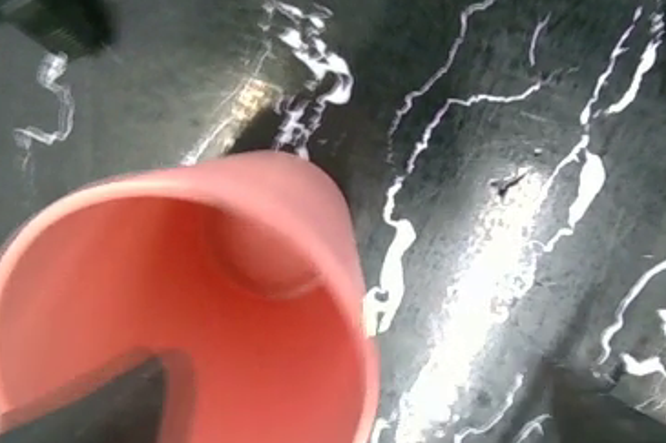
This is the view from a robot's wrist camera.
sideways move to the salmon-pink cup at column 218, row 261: Left: 5.7cm.
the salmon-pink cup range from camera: 27.4cm.
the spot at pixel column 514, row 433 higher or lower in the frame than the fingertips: Lower.
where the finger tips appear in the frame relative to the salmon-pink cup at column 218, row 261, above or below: Below.
